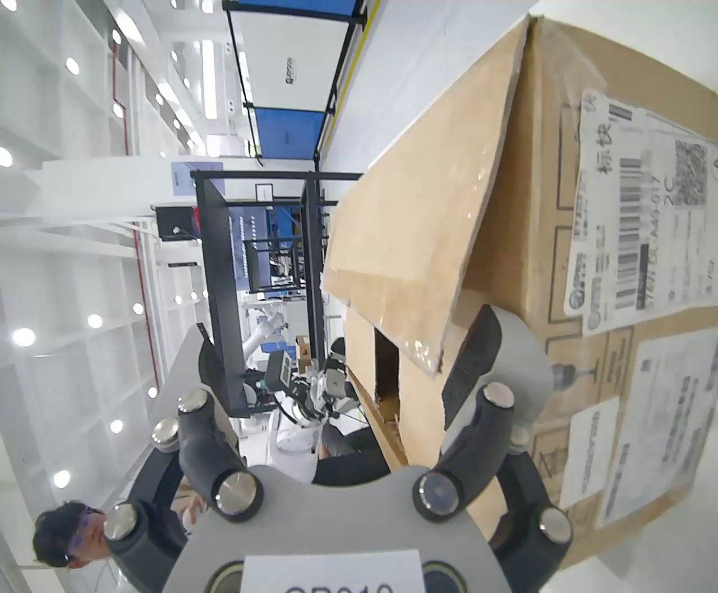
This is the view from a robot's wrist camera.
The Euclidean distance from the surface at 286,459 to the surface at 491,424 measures 60.1 cm.
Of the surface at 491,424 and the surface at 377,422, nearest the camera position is the surface at 491,424.
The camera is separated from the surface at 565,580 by 23.7 cm.
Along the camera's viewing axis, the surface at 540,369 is 7.1 cm out.
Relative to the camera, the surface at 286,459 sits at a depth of 56.4 cm.
